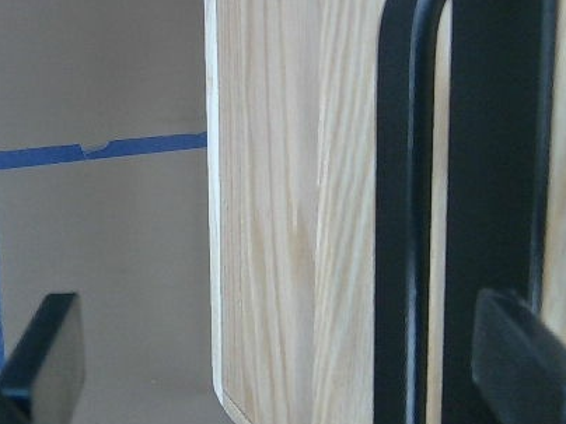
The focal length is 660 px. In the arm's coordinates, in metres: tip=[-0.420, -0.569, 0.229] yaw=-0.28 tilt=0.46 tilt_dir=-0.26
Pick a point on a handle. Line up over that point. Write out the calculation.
Handle: pixel (498, 97)
Going straight down, the gripper lands at: (74, 150)
Error right in the image ≈ 0.061 m
Error up in the image ≈ 0.049 m
Image right, in the arm's axes = (cos(yaw), sin(yaw)) = (cos(-0.28), sin(-0.28)) = (0.961, -0.276)
Image up, in the arm's axes = (-sin(yaw), cos(yaw)) = (0.276, 0.961)
Move = error right · image right + error up · image up = 0.061 · (0.961, -0.276) + 0.049 · (0.276, 0.961) = (0.072, 0.030) m
Target = tip + move = (-0.420, -0.569) + (0.072, 0.030) = (-0.348, -0.539) m
Distance to move = √(0.072² + 0.030²) = 0.078 m
Lined up before moving (within 0.02 m)? 0.078 ≥ 0.02, so no
